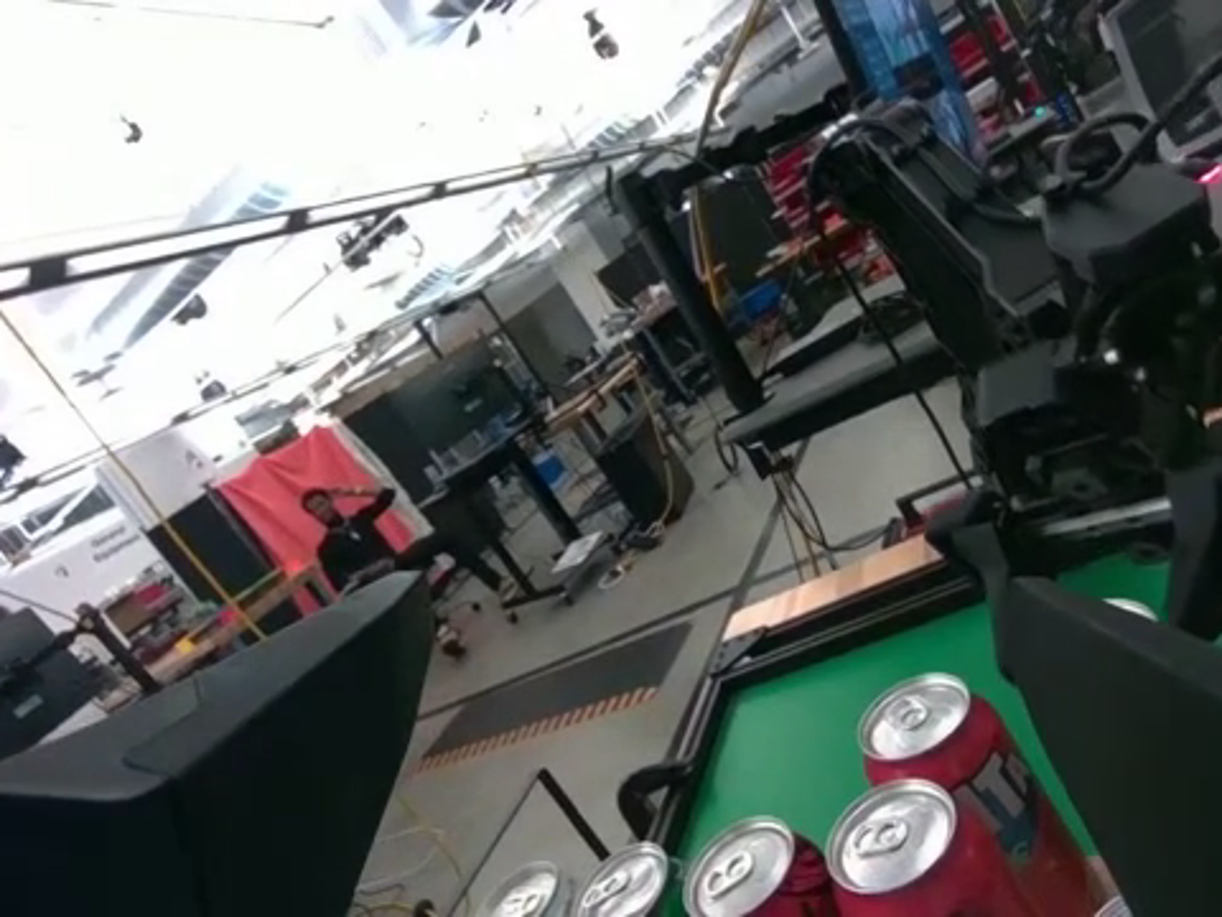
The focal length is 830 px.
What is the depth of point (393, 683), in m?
0.09
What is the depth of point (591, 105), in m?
4.99
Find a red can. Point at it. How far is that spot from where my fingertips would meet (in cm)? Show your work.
Where the fingertips would meet: pixel (722, 610), depth ~ 11.0 cm
Red can: pixel (935, 737), depth ~ 34.6 cm
Forward = object depth - fingertip depth = 34.6 - 11.0 = 23.6 cm
Right of the fingertips ~ 11.2 cm
Down from the fingertips ~ 9.5 cm
Distance = sqrt(forward**2 + right**2 + down**2) = sqrt(23.6**2 + 11.2**2 + 9.5**2) = 27.8 cm
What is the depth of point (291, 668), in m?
0.07
